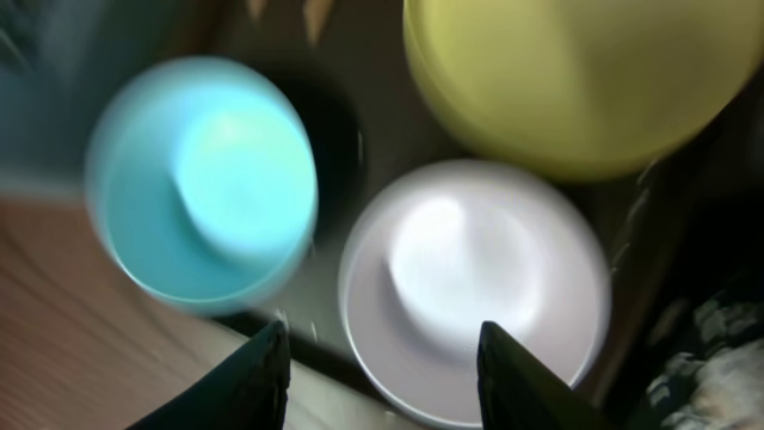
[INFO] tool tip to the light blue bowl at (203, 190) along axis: 16.3 centimeters.
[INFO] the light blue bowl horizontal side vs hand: Left.
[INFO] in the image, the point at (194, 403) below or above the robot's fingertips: Below.
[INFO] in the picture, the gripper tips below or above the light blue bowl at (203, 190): Below.
